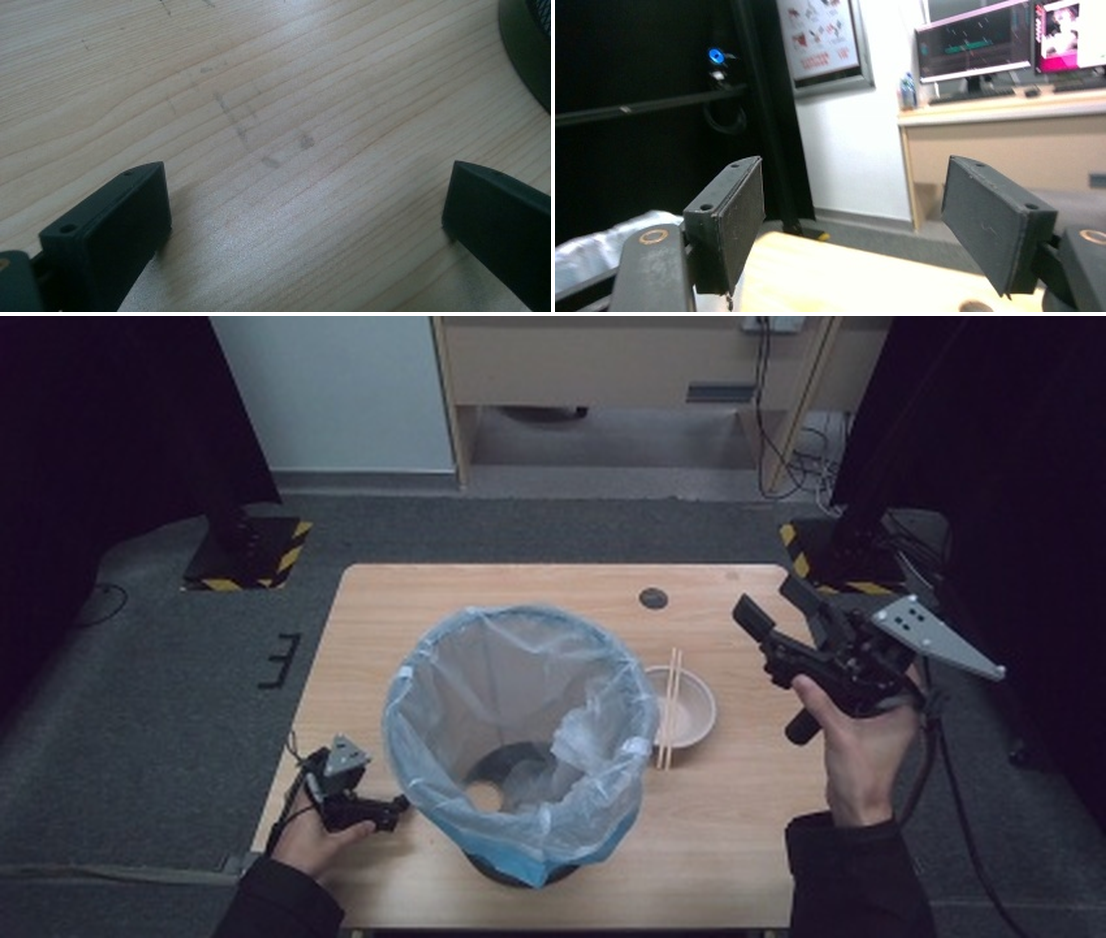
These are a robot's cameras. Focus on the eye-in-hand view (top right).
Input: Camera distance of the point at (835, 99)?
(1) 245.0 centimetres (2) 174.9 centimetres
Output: (2) 174.9 centimetres
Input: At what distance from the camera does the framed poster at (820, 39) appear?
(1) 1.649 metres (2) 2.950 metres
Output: (1) 1.649 metres
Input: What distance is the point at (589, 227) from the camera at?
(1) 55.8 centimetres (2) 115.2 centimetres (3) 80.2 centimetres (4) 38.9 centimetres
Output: (2) 115.2 centimetres
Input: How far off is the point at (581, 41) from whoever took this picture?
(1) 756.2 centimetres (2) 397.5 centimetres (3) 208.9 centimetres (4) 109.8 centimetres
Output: (4) 109.8 centimetres
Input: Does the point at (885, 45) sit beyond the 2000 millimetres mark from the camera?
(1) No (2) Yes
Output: (1) No
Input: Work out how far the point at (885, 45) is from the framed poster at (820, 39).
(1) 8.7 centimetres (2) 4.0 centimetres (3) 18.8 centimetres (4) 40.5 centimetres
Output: (4) 40.5 centimetres
